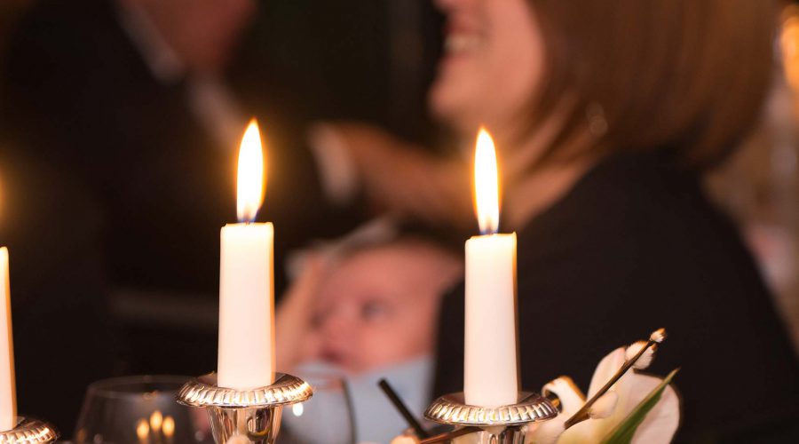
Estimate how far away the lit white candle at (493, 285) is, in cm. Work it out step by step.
Opposite edges: (491, 135), (489, 408)
Real size ~ 11.0 cm
Size in pixels = sqrt((491 - 489)**2 + (408 - 135)**2) = 273 px
Focal length ~ 2870 px
Distance from the camera = focal length * real size / size in pixels = 2870 * 11.0 / 273 = 115.6 cm
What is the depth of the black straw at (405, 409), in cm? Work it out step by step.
Opposite edges: (378, 379), (425, 438)
Real size ~ 3.2 cm
Size in pixels = sqrt((425 - 378)**2 + (438 - 379)**2) = 75 px
Distance from the camera = focal length * real size / size in pixels = 2870 * 3.2 / 75 = 122.5 cm
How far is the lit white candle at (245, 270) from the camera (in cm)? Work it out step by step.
Opposite edges: (249, 122), (247, 389)
Real size ~ 10.8 cm
Size in pixels = sqrt((249 - 247)**2 + (389 - 122)**2) = 267 px
Distance from the camera = focal length * real size / size in pixels = 2870 * 10.8 / 267 = 116.1 cm
